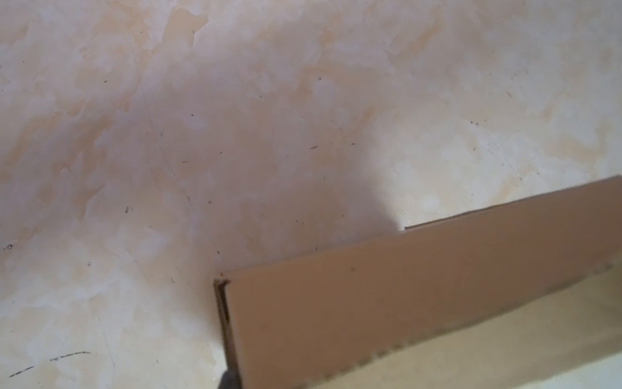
Q: point column 533, row 31 vs point column 205, row 105, which is further away
[A] point column 205, row 105
[B] point column 533, row 31
A: [B] point column 533, row 31
Q: Check whether the distance from the camera to point column 157, row 90 is below 7 in.
[A] No
[B] Yes
A: [A] No
Q: How far is point column 291, row 43 from me, looking through this camera?
[A] 19 in
[B] 12 in
[C] 48 in
[D] 30 in
A: [B] 12 in
Q: If I'm looking through this camera, how far away is point column 82, row 4?
[A] 10 in
[B] 5 in
[C] 2 in
A: [A] 10 in
Q: Guess how far point column 153, row 52 is from the lens.
[A] 5 in
[B] 10 in
A: [B] 10 in
Q: From point column 82, row 4, how far is point column 157, row 90?
[A] 2 in
[B] 3 in
A: [B] 3 in
